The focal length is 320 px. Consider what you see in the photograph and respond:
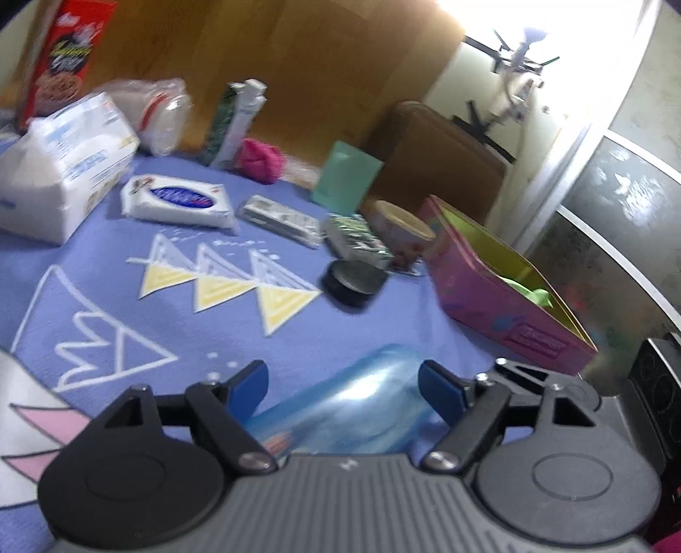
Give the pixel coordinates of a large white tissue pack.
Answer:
(64,170)

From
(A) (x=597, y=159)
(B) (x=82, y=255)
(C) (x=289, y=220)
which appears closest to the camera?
(B) (x=82, y=255)

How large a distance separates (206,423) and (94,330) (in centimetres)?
10.8

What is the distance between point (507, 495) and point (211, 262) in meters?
0.222

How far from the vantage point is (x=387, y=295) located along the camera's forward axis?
12.17 inches

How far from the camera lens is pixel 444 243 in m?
0.409

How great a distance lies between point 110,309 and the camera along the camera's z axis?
0.137m

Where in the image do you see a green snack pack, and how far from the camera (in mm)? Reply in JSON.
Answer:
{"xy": [357, 240], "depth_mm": 323}

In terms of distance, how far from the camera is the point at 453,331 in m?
0.321

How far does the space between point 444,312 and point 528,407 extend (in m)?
0.267

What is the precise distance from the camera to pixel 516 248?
30.63 inches

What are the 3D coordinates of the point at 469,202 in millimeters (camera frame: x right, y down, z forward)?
(269, -200, 655)

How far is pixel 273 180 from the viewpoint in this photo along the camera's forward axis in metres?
0.416

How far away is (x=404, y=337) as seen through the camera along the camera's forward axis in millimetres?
263

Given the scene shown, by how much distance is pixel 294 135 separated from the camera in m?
0.484

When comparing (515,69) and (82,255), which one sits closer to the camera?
(82,255)

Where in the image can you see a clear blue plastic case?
[353, 404]

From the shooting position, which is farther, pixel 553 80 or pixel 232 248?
pixel 553 80

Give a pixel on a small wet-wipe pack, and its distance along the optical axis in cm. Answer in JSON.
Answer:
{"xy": [178, 202], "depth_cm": 22.8}

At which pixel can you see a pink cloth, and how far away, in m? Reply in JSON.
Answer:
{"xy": [259, 159], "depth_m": 0.388}

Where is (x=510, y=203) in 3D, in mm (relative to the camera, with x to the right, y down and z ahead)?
(431, -237, 746)

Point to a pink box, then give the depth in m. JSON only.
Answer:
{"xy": [506, 285], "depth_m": 0.319}

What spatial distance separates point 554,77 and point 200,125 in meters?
0.794
